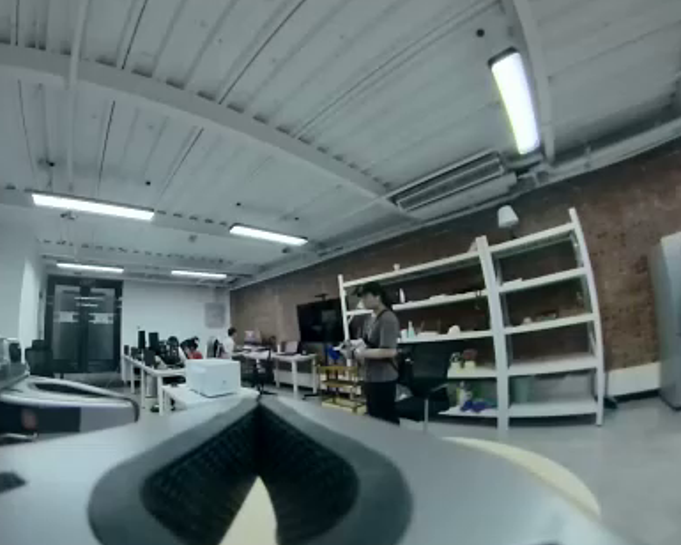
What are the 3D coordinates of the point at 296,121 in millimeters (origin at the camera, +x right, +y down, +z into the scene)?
(-309, -1243, 1985)

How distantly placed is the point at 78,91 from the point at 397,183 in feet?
11.032

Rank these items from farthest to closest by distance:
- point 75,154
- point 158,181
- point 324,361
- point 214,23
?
point 324,361
point 158,181
point 75,154
point 214,23

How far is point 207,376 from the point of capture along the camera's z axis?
174.6 cm

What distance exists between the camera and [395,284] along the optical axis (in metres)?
4.088

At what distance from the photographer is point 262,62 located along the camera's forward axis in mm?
1382

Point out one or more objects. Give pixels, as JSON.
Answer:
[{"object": "round table", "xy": [543, 471]}]

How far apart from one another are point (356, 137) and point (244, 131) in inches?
41.68

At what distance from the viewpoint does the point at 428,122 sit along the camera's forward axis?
2275mm

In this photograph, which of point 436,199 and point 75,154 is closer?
point 75,154

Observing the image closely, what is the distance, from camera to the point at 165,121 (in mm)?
1564

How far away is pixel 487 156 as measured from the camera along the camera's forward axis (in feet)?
8.869

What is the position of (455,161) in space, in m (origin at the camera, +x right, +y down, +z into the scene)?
(1.368, -1.239, 2.982)

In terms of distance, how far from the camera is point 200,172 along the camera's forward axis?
231.2cm

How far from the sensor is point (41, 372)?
92.00 inches

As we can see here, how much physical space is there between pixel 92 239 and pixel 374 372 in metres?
4.548

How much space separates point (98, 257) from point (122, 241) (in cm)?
75.8

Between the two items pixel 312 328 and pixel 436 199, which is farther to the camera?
pixel 312 328
